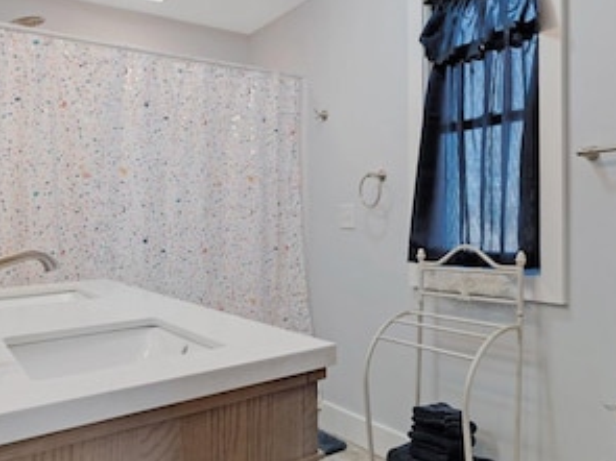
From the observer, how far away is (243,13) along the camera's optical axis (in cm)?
357

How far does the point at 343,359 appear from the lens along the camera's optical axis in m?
2.98

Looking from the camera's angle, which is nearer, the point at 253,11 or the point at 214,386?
the point at 214,386

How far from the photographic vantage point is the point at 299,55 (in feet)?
10.9

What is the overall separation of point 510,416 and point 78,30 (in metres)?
3.13

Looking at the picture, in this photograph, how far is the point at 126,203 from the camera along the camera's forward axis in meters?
2.80

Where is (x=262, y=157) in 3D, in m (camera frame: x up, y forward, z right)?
(0.38, 3.13, -0.21)

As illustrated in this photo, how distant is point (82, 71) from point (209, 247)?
0.95 m

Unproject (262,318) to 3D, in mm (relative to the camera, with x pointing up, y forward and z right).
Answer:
(-457, 3150, -211)

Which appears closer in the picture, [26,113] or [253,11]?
[26,113]

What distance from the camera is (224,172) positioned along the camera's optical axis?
304cm

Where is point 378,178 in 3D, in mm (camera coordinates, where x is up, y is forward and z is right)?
(241, 2661, 342)

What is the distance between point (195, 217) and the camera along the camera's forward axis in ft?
9.73

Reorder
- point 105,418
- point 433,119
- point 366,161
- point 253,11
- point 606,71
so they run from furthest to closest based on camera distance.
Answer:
1. point 253,11
2. point 366,161
3. point 433,119
4. point 606,71
5. point 105,418

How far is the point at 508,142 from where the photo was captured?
6.53ft

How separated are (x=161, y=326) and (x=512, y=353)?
1205mm

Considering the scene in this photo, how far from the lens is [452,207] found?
2.25m

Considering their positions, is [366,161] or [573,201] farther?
[366,161]

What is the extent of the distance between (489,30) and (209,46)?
2361mm

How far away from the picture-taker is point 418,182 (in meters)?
2.32

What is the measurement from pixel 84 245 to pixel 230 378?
6.30 ft

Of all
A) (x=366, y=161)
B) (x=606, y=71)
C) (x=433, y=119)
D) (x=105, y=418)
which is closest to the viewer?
(x=105, y=418)

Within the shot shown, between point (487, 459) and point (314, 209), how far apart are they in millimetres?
1609
